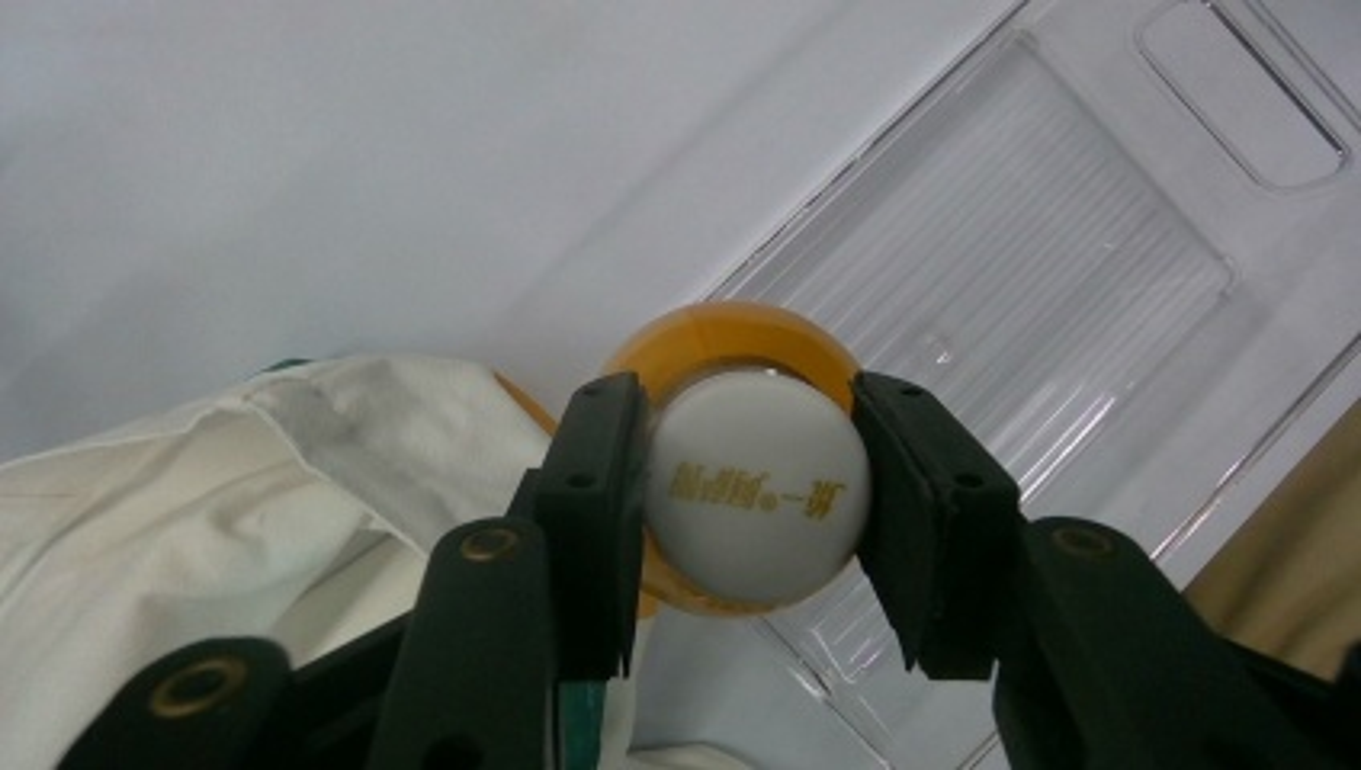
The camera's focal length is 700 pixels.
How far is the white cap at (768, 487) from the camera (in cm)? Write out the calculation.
Actual size ≈ 2.9 cm
Opposite edges: (648, 475), (868, 497)
Size in the image = √((868 − 648)² + (497 − 475)²) = 221 px
Distance from the camera = focal length × actual size ÷ size in the image = 700 × 2.9 ÷ 221 = 9.2 cm
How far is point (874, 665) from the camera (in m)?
0.283
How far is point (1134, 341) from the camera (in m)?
0.297
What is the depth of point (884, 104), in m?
0.287
